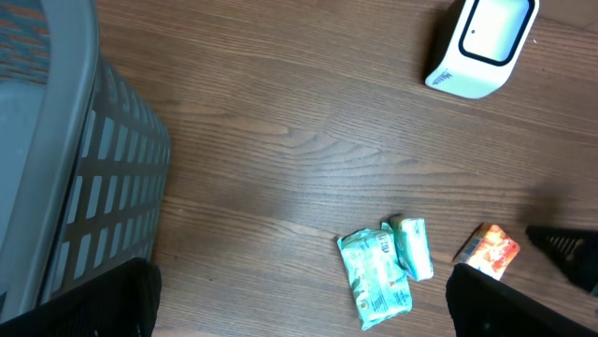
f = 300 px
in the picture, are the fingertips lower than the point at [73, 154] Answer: yes
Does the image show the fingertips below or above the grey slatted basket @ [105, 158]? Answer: below
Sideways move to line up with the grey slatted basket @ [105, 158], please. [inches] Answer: 4.8 in to the left
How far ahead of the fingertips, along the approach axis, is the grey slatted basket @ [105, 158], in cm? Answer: 10.2 cm
